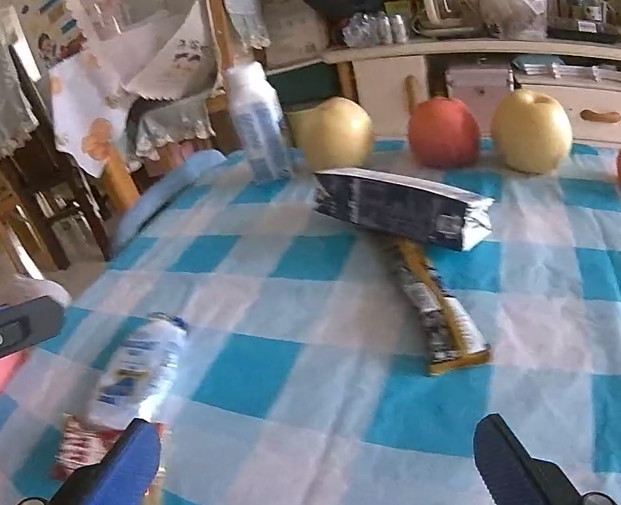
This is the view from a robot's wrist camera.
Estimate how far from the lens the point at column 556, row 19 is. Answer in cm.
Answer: About 101 cm
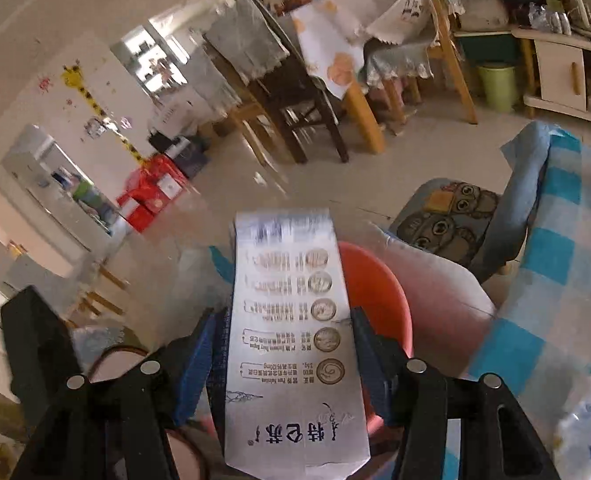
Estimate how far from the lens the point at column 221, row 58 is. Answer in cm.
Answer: About 107 cm
